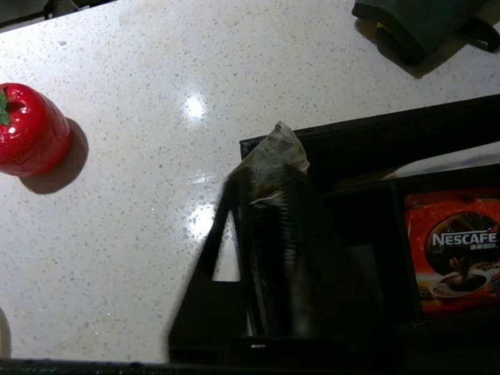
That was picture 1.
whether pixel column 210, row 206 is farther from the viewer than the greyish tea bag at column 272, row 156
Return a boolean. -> true
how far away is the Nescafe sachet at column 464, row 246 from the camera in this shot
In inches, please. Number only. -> 8
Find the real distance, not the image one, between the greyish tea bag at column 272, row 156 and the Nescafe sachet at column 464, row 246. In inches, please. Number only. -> 5
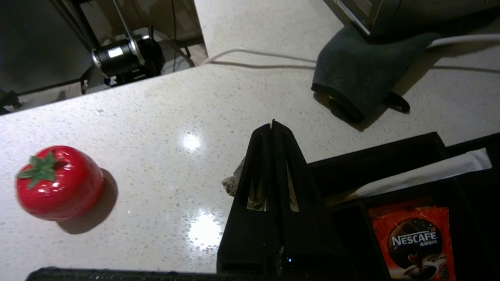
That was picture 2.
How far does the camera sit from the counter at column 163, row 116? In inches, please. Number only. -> 14
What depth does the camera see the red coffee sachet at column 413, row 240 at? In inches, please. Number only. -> 8
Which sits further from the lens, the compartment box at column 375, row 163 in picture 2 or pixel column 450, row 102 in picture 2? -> pixel column 450, row 102 in picture 2
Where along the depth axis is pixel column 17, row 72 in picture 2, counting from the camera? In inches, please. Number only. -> 56
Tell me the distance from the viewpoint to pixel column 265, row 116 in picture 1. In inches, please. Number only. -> 12
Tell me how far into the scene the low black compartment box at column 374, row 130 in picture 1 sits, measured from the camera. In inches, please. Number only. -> 8
